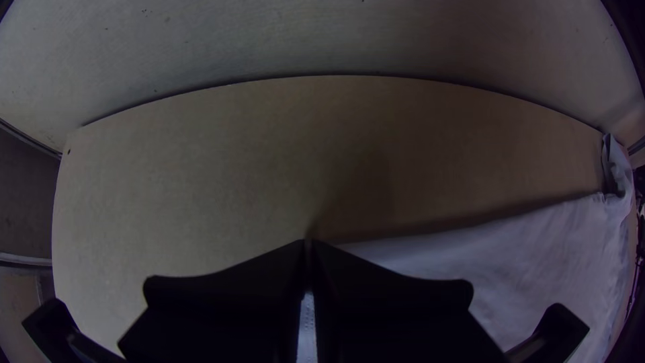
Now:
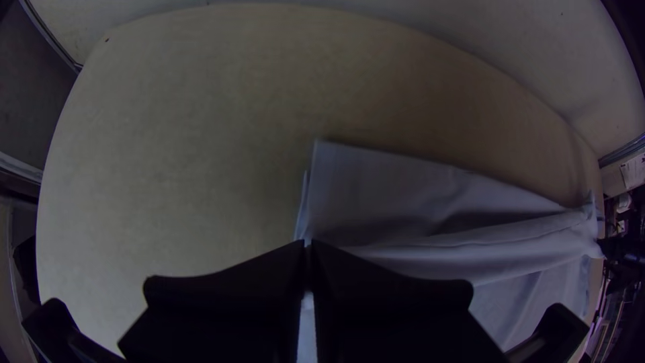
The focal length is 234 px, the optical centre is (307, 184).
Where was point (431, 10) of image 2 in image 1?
[464, 42]
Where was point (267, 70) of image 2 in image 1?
[232, 229]
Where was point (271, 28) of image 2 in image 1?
[228, 139]
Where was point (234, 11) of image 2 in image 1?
[179, 109]
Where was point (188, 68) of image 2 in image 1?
[142, 222]
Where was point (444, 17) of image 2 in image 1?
[482, 49]
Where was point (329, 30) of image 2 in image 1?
[314, 123]
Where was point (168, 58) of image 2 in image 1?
[121, 201]
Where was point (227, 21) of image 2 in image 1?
[172, 131]
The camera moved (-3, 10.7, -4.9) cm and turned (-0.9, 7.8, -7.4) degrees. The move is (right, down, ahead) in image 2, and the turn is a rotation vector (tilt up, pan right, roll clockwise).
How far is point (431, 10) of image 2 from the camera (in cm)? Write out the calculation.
Match in image 1: (464, 42)
Lens distortion: too large to triangulate
Depth ≈ 17.9 cm
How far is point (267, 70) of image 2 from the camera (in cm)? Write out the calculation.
Match in image 1: (232, 229)
Lens distortion: too large to triangulate
Depth ≈ 16.7 cm
